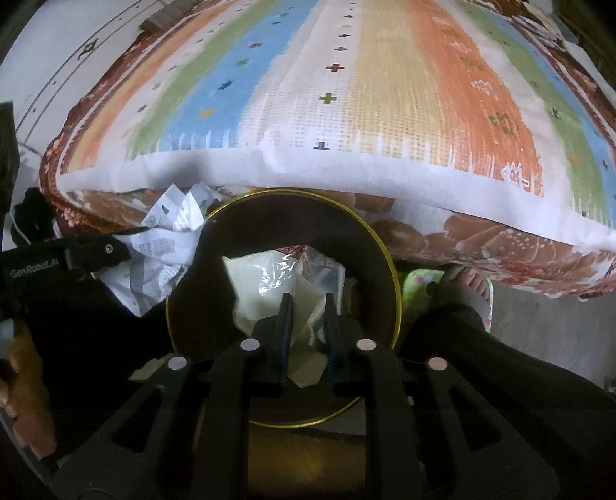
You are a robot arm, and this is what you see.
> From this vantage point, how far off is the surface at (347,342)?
8.3 cm
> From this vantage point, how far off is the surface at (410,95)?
18.5 cm
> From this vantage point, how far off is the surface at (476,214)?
18.2 cm
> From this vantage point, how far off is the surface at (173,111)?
25.5 cm
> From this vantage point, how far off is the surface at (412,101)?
18.3 cm
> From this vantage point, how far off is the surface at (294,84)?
21.3 cm
